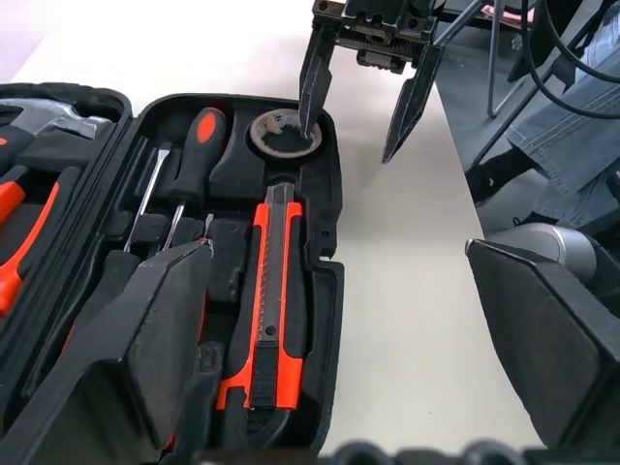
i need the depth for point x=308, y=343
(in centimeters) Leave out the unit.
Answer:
18.8
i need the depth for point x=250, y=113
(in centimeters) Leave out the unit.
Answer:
28.0
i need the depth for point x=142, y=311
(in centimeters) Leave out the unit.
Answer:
6.5
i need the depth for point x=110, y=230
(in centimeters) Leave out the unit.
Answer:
21.7
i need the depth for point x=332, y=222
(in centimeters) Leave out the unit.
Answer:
22.1
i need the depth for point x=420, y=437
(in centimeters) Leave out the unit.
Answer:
18.2
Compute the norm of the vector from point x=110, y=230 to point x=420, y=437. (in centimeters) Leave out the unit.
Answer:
19.8
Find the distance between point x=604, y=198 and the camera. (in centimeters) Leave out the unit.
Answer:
77.5
